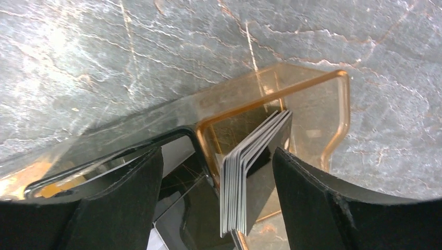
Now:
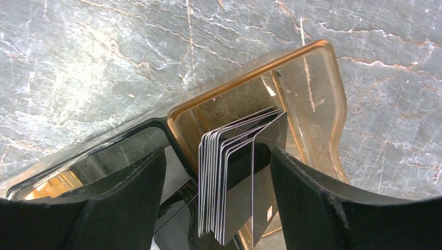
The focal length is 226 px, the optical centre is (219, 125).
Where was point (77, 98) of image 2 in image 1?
[13, 116]
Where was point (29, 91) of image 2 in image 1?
out of view
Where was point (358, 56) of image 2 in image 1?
[305, 56]
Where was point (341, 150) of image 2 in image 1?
[293, 145]
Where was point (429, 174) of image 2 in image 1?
[372, 158]
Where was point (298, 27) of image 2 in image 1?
[244, 31]
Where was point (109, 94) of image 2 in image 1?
[49, 109]
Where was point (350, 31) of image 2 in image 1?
[296, 32]
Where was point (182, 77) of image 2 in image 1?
[127, 88]
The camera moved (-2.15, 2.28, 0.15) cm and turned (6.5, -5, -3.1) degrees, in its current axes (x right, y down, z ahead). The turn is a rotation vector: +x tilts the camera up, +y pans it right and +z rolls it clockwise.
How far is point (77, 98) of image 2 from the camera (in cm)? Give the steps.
In image 1: (13, 116)
Lens distortion: small
Corrected for the turn = (13, 116) rotated by (-6.5, 5, 3.1) degrees = (47, 132)
Shift in y = 132 - 98 = 34 px
Pixels from centre = 132 - 125 = 7 px
Depth = (focal length * move down - pixels from centre * move ahead) / shift = (226 * 2.28 - 7 * 0.15) / 34 = (515.28 - 1.05) / 34 = 514.23 / 34 = 15.1 cm
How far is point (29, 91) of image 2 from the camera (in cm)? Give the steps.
In image 1: out of view, so can't triangulate
Estimated depth ≈ 14.8 cm
